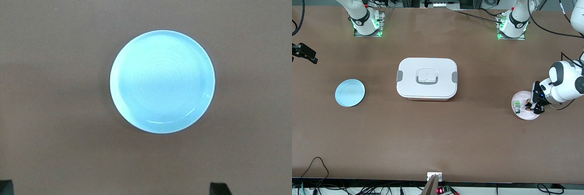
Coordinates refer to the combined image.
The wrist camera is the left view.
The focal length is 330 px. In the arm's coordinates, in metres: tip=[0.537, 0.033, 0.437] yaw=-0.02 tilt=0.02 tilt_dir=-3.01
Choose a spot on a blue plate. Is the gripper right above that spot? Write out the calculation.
Blue plate: pixel (162, 81)
Going straight down, the gripper lands at: (132, 73)
Error right in the image: about 0.054 m
Error up in the image: about -0.015 m
Image right, in the arm's axes = (cos(yaw), sin(yaw)) = (cos(-0.02), sin(-0.02)) = (1.000, -0.020)
Image up, in the arm's axes = (-sin(yaw), cos(yaw)) = (0.020, 1.000)
Move = error right * image right + error up * image up = 0.054 * (1.000, -0.020) + (-0.015) * (0.020, 1.000) = (0.054, -0.016) m
Goal = tip + move = (0.537, 0.033) + (0.054, -0.016) = (0.591, 0.017) m
Length of the move = sqrt(0.054^2 + (-0.016)^2) = 0.056 m
Lined up (within 0.02 m)? 0.056 >= 0.02, so no
